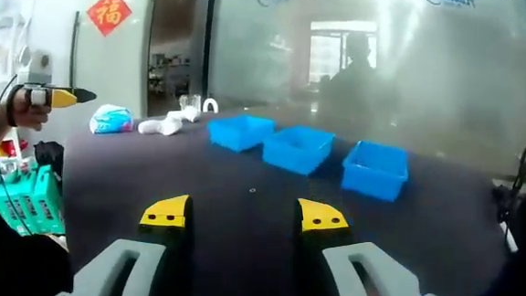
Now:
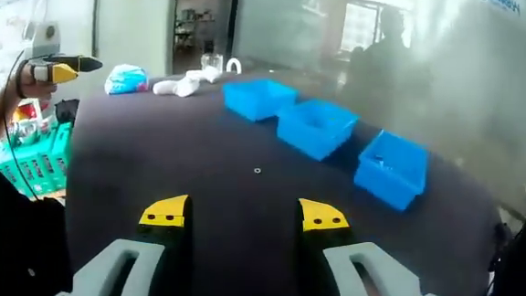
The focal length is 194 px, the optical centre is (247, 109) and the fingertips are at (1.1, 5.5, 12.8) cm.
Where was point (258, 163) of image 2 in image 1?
[251, 185]
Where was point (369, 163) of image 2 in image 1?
[353, 167]
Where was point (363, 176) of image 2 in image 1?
[350, 180]
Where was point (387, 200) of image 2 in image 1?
[376, 195]
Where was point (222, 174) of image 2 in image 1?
[219, 196]
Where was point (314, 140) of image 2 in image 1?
[298, 158]
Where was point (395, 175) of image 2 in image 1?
[380, 172]
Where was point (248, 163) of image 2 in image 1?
[241, 186]
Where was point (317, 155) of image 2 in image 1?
[303, 171]
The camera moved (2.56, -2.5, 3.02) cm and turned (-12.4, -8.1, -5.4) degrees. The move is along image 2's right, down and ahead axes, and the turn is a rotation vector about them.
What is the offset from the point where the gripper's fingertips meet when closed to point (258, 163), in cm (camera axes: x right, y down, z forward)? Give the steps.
Same point in image 1: (251, 185)
Lens distortion: too large to triangulate
Depth by eye ≈ 29.2 cm
Right of the camera ≈ 1.6 cm
Down from the camera ≈ 8.5 cm
Offset = (right, down, depth) - fingertips = (1.6, 8.5, 29.2) - (1.1, 5.5, 12.8) = (0.5, 3.0, 16.4) cm
Between the fingers? no
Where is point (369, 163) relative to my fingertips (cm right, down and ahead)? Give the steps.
Same point in image 1: (353, 167)
Lens distortion: large, but it mostly cancels out here
With the camera's turn undone = (353, 167) rotated by (12.4, 8.1, 5.4) degrees = (381, 138)
Disparity in y = 138 - 163 = -25 px
Pixels from centre = 138 - 109 = 29 px
Depth = (focal length × move down - pixels from centre × move ahead) / disparity = (194 × (-2.5) - 29 × 3.02) / (-25) = (-485 - 87.58) / (-25) = -572.58 / (-25) = 22.9 cm
Right of the camera ≈ 17.3 cm
Down from the camera ≈ 7.8 cm
Offset = (right, down, depth) - fingertips = (17.3, 7.8, 22.9) - (1.1, 5.5, 12.8) = (16.2, 2.3, 10.1) cm
Between the fingers? no
